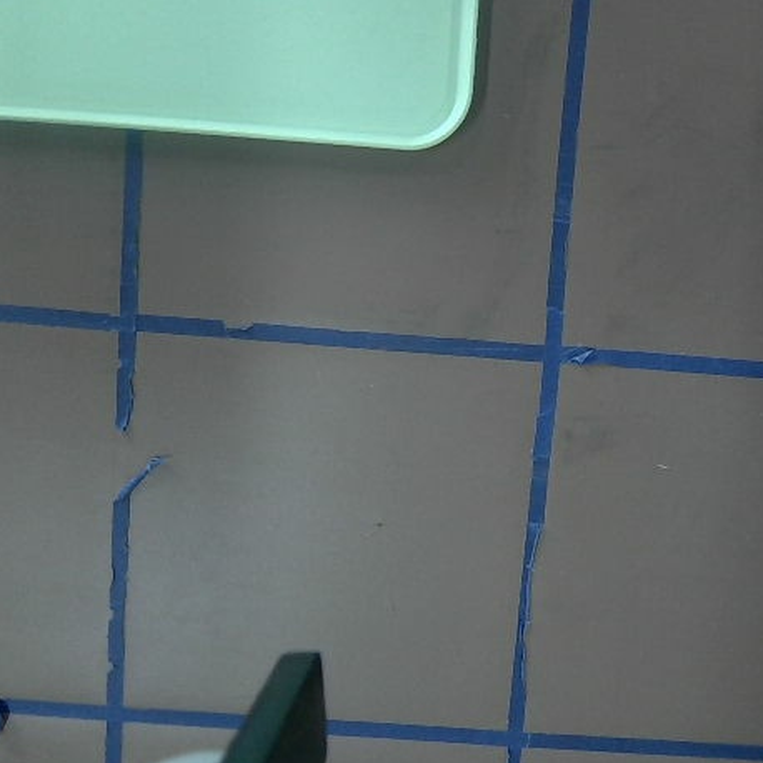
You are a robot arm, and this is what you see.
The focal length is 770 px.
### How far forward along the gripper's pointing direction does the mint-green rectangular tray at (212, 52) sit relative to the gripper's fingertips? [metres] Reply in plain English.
0.282m more.

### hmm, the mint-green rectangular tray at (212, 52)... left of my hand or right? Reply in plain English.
The answer is left.

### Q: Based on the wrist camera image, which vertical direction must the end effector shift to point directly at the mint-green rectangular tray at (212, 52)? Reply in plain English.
That's a move up.

